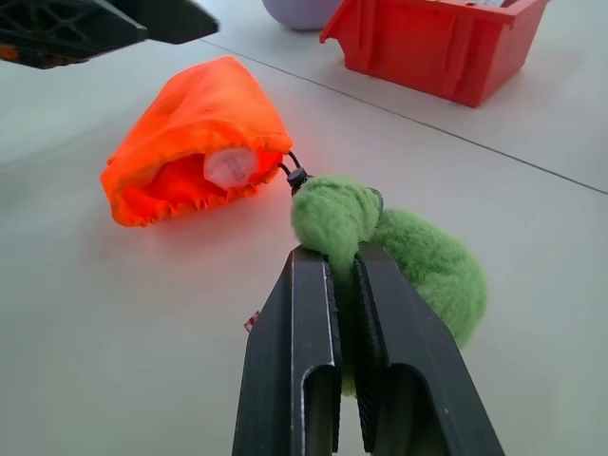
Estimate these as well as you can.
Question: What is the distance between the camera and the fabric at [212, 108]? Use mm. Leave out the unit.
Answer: 242

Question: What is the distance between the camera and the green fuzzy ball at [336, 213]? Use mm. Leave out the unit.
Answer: 84

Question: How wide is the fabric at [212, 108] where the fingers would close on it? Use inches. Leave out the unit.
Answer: 4.6

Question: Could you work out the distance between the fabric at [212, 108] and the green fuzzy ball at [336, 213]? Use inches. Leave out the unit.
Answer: 7.3

